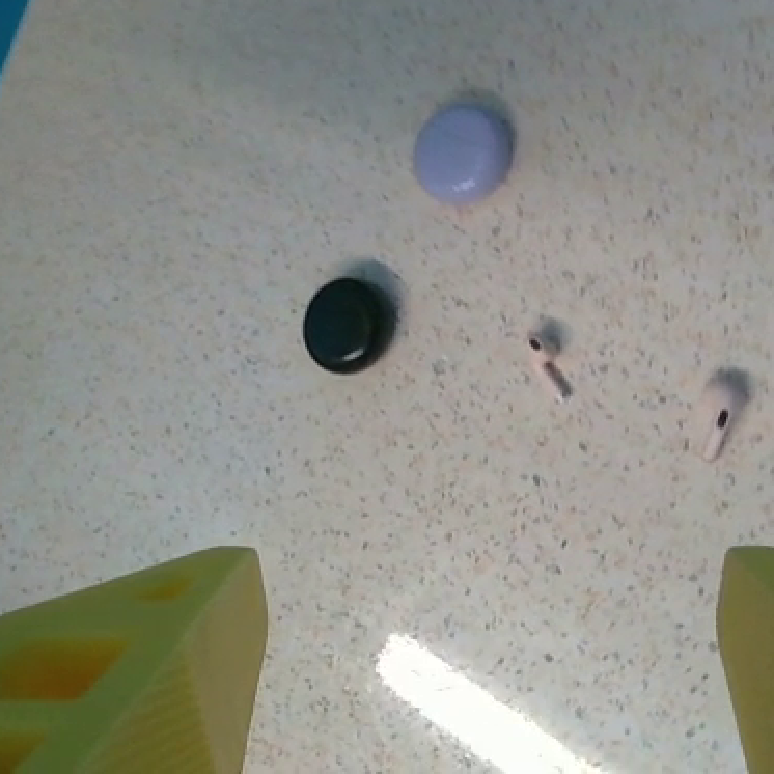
Operator: If I wanted my jaws lined up with the closed black round case at x=347, y=324, how far would I slide sideways (mm)?
Robot: left by 67
Operator: If I wanted my jaws lined up with the closed lavender round case at x=463, y=152, how far would I slide sideways (mm)?
Robot: left by 10
Operator: Robot self-check: advance 540 millimetres in gripper direction; still short of the closed black round case at x=347, y=324? Write 1 for yes and 0 for no.
Robot: 0
